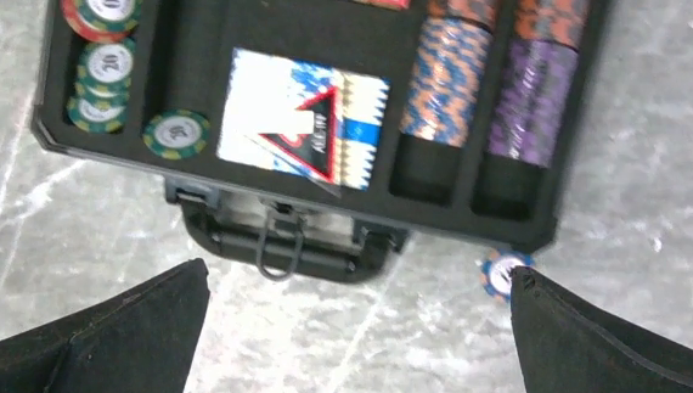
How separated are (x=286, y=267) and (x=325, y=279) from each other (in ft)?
0.094

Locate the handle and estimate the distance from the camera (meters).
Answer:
(288, 243), 0.364 meters

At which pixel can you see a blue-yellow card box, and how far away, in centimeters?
[365, 139], 31.1 centimeters

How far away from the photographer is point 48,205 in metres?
0.396

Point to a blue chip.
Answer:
[500,273]

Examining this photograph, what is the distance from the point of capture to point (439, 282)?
381mm

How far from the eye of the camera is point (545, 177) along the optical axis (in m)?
0.316

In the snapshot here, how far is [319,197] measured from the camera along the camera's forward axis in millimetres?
325

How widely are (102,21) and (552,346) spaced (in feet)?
1.066

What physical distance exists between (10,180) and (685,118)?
0.485 meters

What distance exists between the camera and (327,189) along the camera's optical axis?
0.311 m

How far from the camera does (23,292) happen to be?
406 millimetres

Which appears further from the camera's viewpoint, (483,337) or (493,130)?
(483,337)

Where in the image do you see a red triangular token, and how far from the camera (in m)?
(317, 139), 0.309 m

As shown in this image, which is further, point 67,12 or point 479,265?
point 479,265

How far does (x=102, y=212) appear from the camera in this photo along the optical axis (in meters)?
0.394

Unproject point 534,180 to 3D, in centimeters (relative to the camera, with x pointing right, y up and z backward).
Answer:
(11.8, 1.0, -32.5)

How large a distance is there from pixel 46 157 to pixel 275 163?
0.190m

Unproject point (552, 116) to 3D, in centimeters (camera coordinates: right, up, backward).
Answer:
(11.8, 4.6, -29.8)

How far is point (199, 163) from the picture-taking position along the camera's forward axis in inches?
12.97

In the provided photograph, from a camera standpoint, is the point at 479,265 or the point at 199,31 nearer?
the point at 199,31
